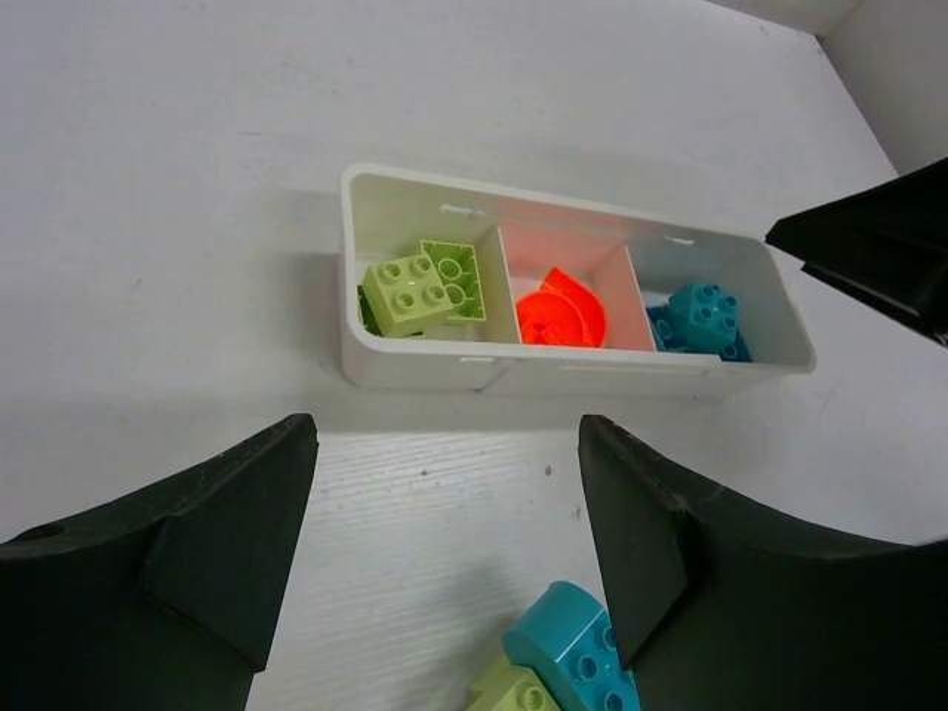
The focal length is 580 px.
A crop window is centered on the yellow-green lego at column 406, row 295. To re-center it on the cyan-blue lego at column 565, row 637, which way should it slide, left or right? right
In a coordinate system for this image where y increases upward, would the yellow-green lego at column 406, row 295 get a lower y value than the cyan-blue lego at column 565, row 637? no
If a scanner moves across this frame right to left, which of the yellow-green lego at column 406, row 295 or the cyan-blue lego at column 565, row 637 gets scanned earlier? the cyan-blue lego
